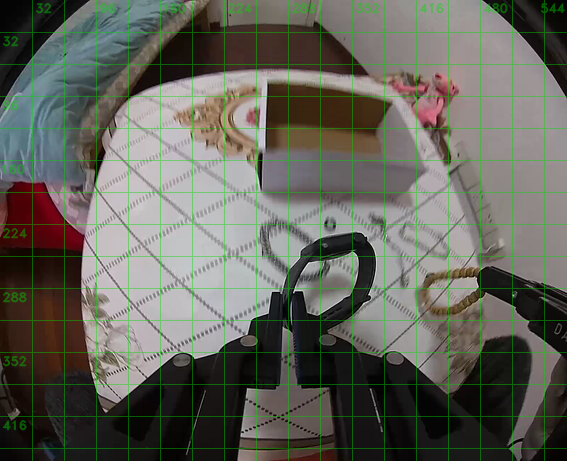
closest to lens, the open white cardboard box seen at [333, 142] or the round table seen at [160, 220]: round table
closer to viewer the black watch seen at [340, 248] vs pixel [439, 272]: black watch seen at [340, 248]
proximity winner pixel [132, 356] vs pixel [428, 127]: pixel [132, 356]
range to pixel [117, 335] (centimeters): 17
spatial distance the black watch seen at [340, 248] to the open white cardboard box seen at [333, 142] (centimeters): 20
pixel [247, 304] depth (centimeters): 20
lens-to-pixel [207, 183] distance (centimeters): 24
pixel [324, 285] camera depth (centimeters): 22
